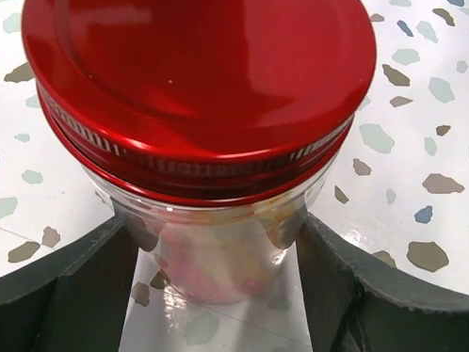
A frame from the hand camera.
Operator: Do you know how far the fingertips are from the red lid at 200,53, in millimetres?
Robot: Close to 99 mm.
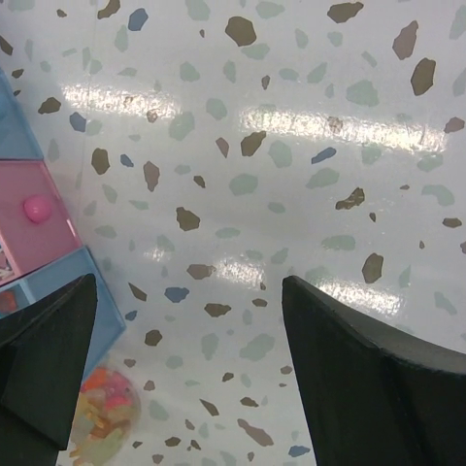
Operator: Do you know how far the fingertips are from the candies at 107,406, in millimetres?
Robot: Close to 193 mm.
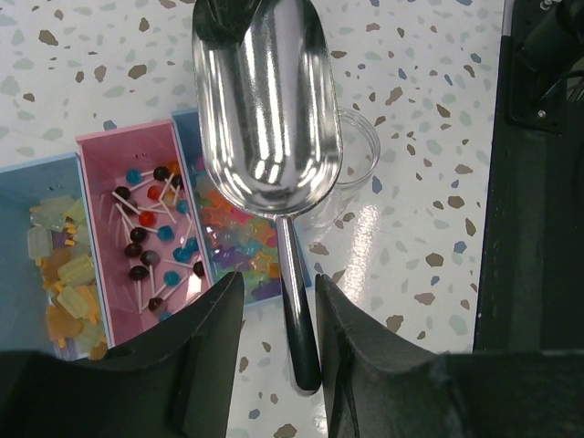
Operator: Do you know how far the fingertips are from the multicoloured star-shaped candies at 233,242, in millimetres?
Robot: Close to 192 mm.
